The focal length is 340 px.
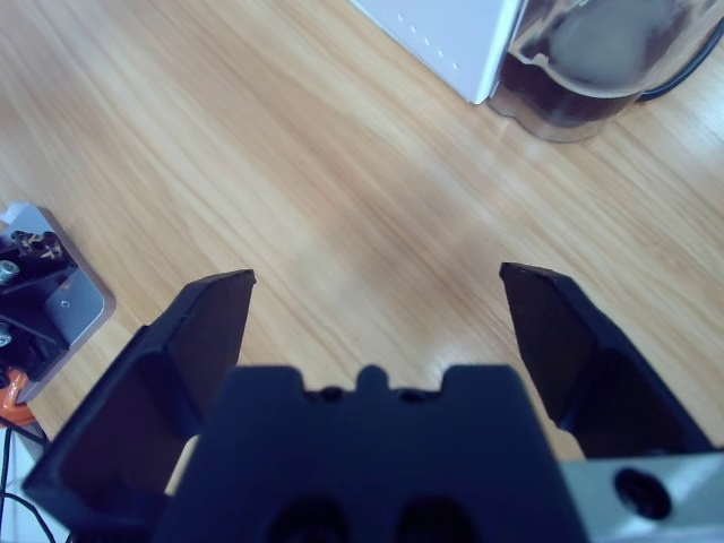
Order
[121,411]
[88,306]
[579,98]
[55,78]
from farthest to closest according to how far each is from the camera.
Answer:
[55,78] > [88,306] > [579,98] > [121,411]

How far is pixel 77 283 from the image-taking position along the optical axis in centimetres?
23.4

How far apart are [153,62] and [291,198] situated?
15.6 cm

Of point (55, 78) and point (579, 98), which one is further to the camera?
point (55, 78)

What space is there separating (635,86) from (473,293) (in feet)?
0.430

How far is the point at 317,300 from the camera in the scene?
22.3 centimetres

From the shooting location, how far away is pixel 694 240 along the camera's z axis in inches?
7.79

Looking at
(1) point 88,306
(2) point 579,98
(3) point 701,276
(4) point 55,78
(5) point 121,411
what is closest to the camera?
(5) point 121,411

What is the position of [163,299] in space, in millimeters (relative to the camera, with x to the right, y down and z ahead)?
(-146, 8, 235)

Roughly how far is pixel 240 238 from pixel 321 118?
10.0 centimetres

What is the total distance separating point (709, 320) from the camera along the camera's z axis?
7.63 inches

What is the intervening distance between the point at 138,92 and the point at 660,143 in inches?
14.24

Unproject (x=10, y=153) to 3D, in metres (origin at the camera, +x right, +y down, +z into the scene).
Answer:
(-0.293, -0.109, 0.260)

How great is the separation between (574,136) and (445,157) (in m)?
0.077

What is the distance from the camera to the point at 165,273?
23.7 centimetres

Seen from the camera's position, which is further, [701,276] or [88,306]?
[88,306]

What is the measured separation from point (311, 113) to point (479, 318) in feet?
0.585

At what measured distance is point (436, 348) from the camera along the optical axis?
0.695 feet

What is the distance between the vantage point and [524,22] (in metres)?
0.154

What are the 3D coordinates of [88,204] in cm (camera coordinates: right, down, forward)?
(-21.1, -6.2, 24.8)

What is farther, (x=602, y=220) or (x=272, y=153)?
(x=272, y=153)

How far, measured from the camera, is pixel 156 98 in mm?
247

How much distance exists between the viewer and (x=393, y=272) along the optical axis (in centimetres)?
21.8
